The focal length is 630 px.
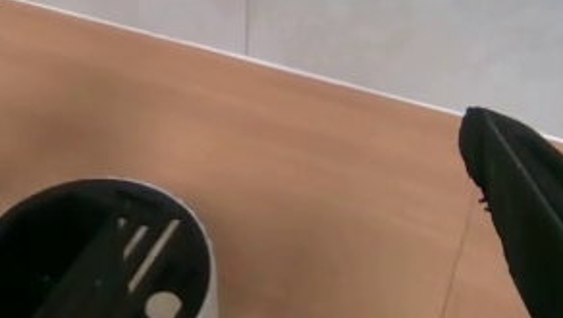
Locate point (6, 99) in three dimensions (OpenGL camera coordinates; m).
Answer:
(-0.364, 0.079, -0.790)

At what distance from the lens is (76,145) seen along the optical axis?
28.75 inches

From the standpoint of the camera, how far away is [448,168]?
736 millimetres

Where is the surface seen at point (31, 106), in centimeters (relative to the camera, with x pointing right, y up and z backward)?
(-32.4, 6.7, -77.9)

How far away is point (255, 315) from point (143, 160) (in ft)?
0.780

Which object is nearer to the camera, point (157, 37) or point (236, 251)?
point (236, 251)

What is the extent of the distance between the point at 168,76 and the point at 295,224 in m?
0.301

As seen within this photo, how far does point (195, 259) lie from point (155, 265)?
0.96 inches

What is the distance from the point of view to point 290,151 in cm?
74.2

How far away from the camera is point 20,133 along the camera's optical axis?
740 millimetres

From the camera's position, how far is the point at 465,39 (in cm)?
72.0

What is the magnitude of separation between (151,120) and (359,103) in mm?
262

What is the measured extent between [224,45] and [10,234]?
52.2cm

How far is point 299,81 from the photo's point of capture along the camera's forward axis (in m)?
0.842

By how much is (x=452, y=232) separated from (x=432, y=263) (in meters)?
0.048

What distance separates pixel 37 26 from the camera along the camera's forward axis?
0.918 m

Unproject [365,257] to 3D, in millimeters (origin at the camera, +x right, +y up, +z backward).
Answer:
(79, -96, -637)

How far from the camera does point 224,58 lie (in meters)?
0.870

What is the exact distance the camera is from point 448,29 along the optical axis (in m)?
0.720
